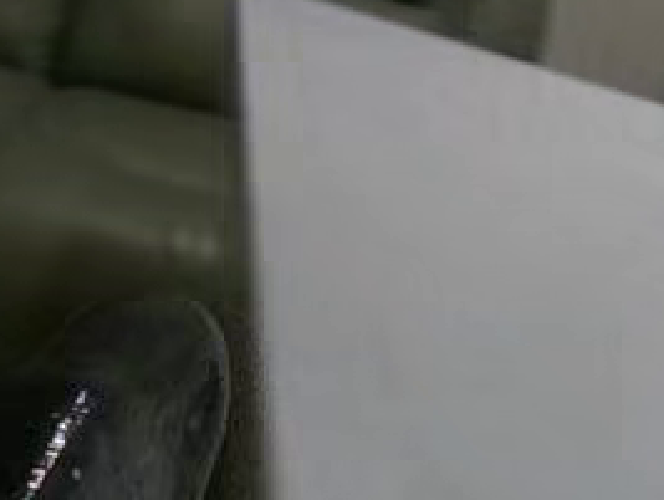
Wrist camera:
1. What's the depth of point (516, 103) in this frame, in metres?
It's 0.666 m away.
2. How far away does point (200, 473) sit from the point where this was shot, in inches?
3.8 in or so.
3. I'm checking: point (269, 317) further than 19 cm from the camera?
yes
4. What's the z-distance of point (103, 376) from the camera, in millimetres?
Roughly 80 mm from the viewpoint.
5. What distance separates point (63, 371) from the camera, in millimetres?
It's roughly 81 mm from the lens.
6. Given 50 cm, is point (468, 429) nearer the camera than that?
yes
